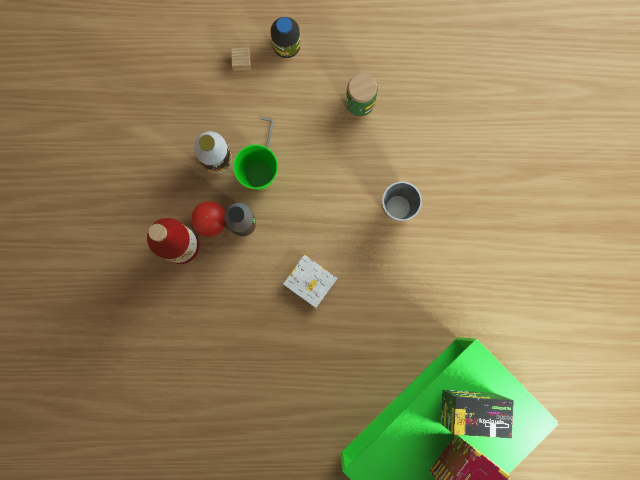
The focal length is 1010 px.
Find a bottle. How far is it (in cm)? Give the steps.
Location: (240, 219)
Edge pixels: (229, 227), (251, 212)
Apparent span = √((251 - 229)² + (227 - 212)²) = 27 px
Physical span ≈ 5.0 cm
Distance = focal length · physical span / apparent span = 1010 · 5.0 / 27 = 187.0 cm
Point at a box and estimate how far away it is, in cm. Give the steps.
Location: (310, 281)
Edge pixels: (293, 269), (326, 293)
Apparent span = √((326 - 293)² + (293 - 269)²) = 41 px
Physical span ≈ 8.3 cm
Distance = focal length · physical span / apparent span = 1010 · 8.3 / 41 = 204.5 cm
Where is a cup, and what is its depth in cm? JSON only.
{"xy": [402, 201], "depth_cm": 208.1}
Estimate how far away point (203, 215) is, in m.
2.02
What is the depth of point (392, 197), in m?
2.08
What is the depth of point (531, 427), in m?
1.79
